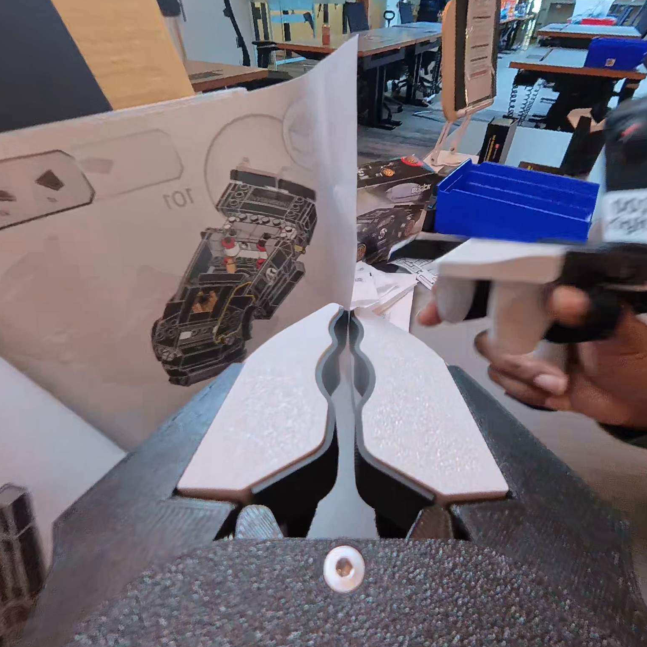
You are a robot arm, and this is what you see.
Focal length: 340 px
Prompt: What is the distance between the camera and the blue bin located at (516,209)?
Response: Close to 23.9 inches.

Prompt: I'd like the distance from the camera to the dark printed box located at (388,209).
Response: Somewhere near 19.4 inches.

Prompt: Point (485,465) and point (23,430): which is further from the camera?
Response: It would be point (23,430).

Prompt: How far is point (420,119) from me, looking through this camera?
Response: It's roughly 163.2 inches from the lens.

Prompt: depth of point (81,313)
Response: Close to 5.3 inches.

